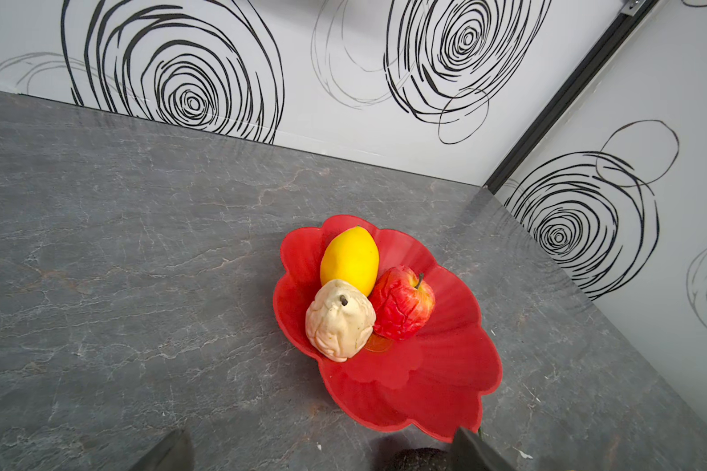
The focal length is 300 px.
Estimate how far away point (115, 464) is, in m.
0.20
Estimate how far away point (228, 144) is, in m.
0.49
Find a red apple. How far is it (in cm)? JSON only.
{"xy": [401, 297], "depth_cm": 30.3}
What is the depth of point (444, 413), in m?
0.27
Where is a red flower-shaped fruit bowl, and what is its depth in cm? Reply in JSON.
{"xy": [421, 383], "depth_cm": 31.7}
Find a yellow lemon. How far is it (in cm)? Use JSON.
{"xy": [350, 258], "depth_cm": 31.3}
